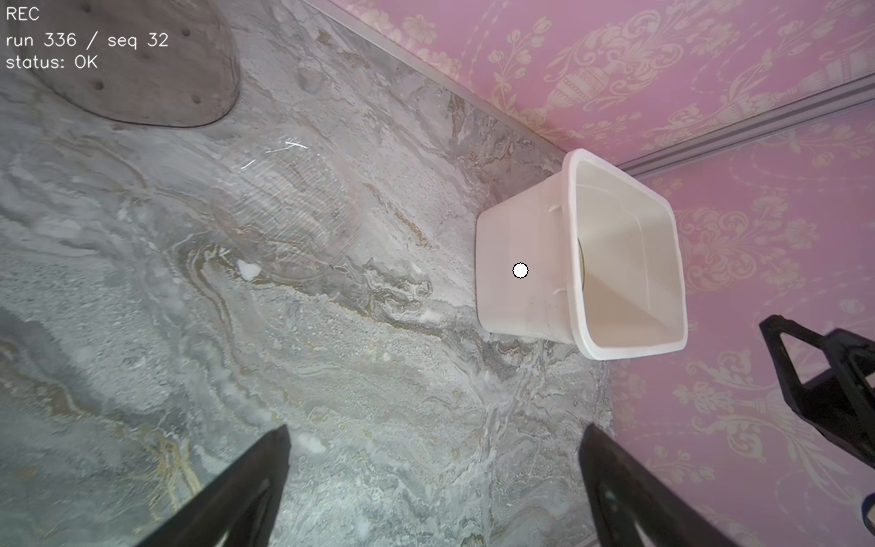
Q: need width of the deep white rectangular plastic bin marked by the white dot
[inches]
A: 8.4
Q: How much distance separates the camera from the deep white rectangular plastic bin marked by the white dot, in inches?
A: 15.9
